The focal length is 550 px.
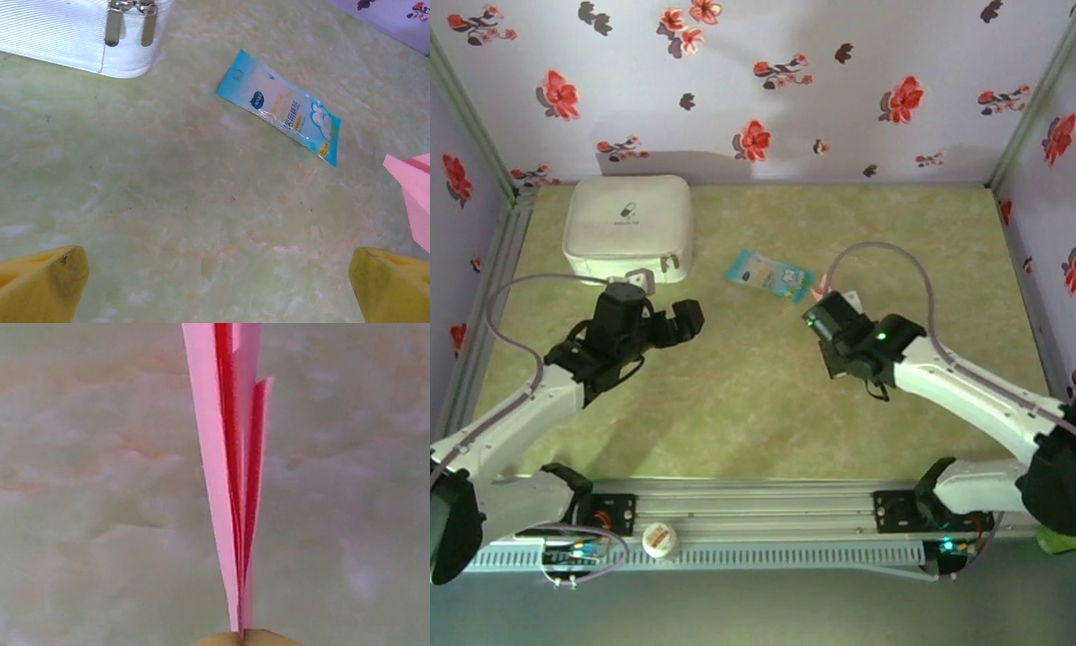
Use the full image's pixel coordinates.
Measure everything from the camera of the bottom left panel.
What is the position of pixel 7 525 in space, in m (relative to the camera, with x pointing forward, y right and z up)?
(0.206, -0.076, -0.015)

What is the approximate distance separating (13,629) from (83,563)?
1.33 inches

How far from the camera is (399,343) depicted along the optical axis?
0.238 meters

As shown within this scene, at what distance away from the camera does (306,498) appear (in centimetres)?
22.8

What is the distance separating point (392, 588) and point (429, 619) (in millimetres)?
22

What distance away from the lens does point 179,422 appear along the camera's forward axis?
21.9cm

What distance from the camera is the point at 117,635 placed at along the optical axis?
0.213m

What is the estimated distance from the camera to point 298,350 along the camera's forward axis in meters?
0.229

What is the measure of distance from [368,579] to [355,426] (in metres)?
0.065

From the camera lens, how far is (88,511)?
0.212m

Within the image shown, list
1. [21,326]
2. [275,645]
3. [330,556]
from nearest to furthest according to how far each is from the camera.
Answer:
[275,645]
[21,326]
[330,556]

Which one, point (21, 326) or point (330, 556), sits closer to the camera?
point (21, 326)

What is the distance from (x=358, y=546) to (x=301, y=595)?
0.032 m

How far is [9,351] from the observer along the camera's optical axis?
0.681 ft

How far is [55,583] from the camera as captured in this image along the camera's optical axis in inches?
8.22

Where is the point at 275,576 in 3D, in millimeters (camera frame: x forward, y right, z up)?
(225, 25, -37)

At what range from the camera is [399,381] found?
0.237 m

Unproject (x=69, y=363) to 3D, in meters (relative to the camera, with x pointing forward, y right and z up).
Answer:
(0.212, -0.056, 0.047)

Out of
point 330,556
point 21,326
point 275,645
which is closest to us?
point 275,645

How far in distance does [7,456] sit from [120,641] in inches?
3.20

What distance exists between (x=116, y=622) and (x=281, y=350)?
5.01 inches

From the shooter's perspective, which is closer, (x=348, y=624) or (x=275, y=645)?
(x=275, y=645)

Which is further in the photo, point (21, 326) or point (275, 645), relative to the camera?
point (21, 326)
